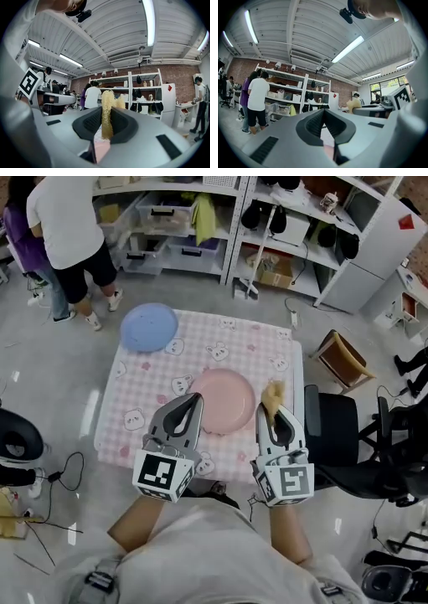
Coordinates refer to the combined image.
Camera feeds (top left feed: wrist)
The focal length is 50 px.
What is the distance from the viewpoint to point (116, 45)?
1524 mm

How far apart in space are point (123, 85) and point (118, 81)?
314 mm

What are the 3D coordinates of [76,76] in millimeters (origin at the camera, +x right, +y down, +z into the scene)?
(-3209, -598, 4725)

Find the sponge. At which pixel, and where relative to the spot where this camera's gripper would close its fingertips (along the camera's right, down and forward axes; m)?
(107, 98), offset (0.009, -0.021, -0.007)

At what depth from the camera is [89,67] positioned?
130.08 inches

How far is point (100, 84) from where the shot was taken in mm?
2069

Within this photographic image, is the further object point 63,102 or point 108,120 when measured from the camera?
point 63,102

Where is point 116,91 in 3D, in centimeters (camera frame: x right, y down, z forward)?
(43.4, 42.3, 223.9)

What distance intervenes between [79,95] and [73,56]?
2.762m

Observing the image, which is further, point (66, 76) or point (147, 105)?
point (66, 76)

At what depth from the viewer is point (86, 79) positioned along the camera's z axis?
3716mm

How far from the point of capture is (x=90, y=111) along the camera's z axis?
0.230 ft

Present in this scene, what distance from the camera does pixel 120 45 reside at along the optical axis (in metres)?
1.505

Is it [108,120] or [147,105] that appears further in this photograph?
[147,105]

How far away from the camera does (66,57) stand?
5.146ft

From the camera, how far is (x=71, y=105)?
273.6cm

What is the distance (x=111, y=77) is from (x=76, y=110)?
2.884 m

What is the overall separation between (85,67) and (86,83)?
1137 mm
